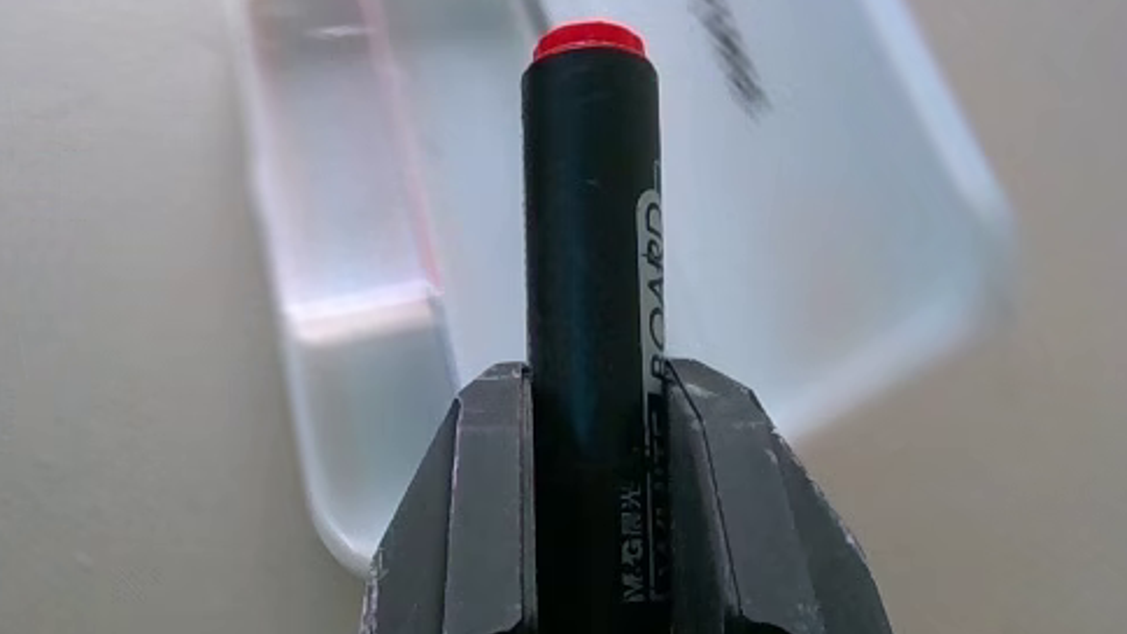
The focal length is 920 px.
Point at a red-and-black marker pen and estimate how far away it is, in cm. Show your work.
Location: (592, 145)
Opposite edges: (535, 398), (665, 394)
Size in pixels = sqrt((665 - 535)**2 + (398 - 394)**2) = 130 px
Real size ~ 1.6 cm
Distance = focal length * real size / size in pixels = 920 * 1.6 / 130 = 11.3 cm
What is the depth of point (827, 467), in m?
0.225
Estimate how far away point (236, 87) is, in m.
0.265
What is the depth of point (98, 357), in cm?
23.0
